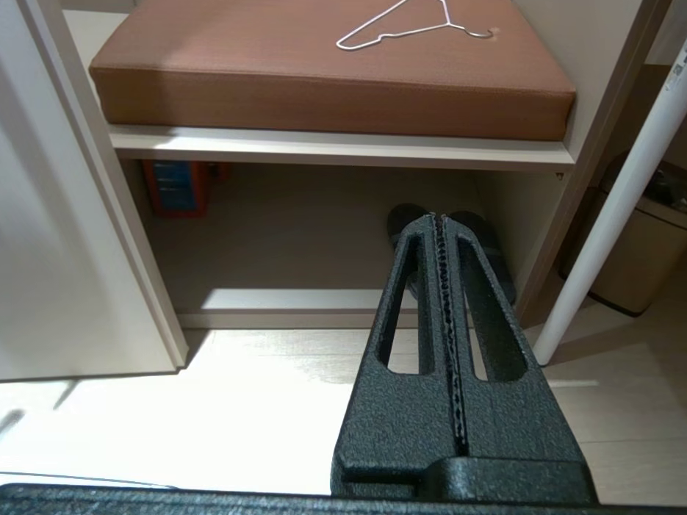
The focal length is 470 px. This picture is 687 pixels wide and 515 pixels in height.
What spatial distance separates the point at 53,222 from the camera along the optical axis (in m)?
0.655

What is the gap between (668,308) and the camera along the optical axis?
1.021 metres

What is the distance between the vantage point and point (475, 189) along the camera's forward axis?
1.188 meters

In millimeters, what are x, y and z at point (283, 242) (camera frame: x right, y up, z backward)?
(-130, 34, -1074)

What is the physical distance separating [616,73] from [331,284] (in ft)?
2.084

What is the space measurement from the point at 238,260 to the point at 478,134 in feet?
1.877

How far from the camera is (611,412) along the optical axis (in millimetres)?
854

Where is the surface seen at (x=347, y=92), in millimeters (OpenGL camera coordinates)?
(6, 236, -679)

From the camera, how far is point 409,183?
1.203 meters

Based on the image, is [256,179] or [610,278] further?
[256,179]

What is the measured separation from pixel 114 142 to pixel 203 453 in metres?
0.510

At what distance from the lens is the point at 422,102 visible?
687 mm

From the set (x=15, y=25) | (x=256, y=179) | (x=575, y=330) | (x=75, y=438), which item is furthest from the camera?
(x=256, y=179)

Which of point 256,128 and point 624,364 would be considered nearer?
point 256,128

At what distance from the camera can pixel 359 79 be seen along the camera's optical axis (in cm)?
66.7

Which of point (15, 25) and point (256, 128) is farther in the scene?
point (256, 128)

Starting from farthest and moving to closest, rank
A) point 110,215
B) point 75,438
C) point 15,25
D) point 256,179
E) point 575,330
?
point 256,179 → point 575,330 → point 75,438 → point 110,215 → point 15,25

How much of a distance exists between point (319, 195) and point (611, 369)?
0.760 meters

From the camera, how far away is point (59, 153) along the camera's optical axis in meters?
0.586

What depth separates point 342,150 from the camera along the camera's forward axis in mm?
692

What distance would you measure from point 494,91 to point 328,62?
0.245 metres

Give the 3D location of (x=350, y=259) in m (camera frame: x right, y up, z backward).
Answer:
(0.017, -0.006, -1.037)

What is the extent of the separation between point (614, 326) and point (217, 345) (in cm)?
84.7
